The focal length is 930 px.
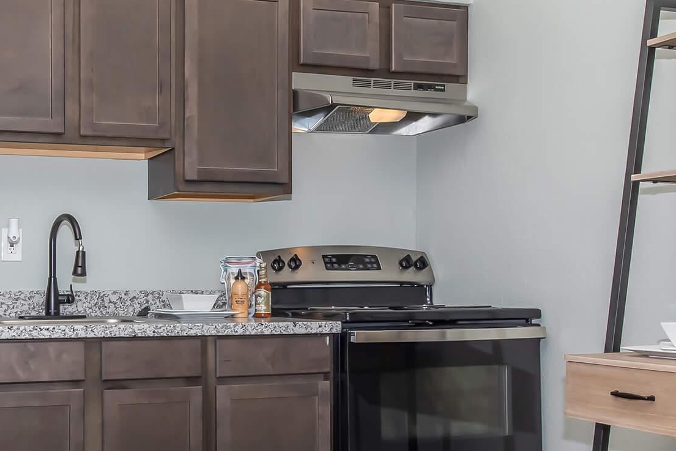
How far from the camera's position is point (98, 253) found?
137 inches

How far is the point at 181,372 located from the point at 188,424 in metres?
0.17

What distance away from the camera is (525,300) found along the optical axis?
11.7 ft

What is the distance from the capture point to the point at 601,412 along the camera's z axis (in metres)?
2.41

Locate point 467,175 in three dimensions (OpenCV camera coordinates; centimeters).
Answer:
(51, -19, 388)

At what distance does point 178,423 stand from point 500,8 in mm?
2034

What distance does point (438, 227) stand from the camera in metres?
4.03

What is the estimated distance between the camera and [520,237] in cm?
358

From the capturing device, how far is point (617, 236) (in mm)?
2925

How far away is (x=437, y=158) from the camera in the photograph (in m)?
4.05

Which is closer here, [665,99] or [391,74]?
[665,99]

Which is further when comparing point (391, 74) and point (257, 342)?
point (391, 74)

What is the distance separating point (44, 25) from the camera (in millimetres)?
3097

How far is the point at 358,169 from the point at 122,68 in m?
1.21

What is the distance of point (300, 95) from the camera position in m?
3.55

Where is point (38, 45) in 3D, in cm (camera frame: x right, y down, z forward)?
(-101, -61, 308)

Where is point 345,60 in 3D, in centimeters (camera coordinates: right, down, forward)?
(2, -63, 364)

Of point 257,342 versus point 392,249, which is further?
point 392,249

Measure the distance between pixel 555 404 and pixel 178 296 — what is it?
1446mm

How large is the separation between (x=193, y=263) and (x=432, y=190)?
1.09m

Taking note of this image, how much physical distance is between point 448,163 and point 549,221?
26.3 inches
